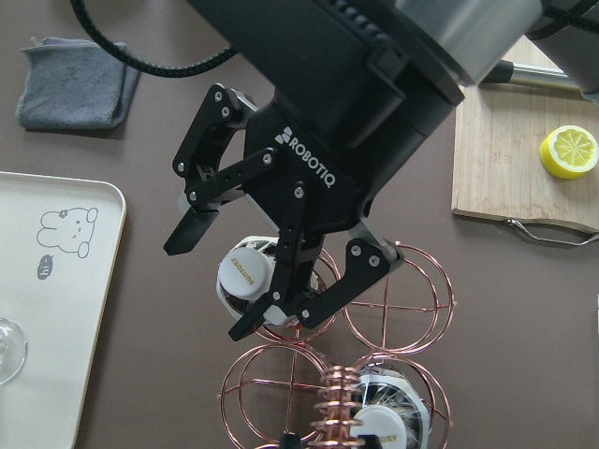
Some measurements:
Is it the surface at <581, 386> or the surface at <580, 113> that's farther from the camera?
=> the surface at <580, 113>
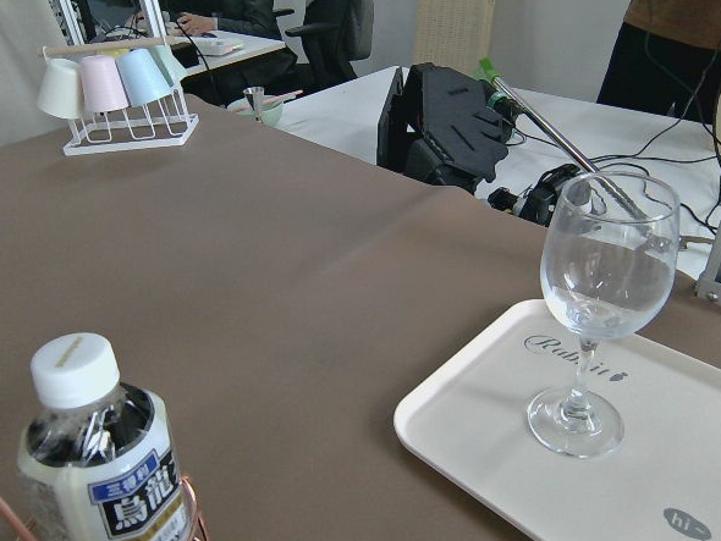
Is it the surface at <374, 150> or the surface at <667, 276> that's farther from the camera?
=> the surface at <374, 150>
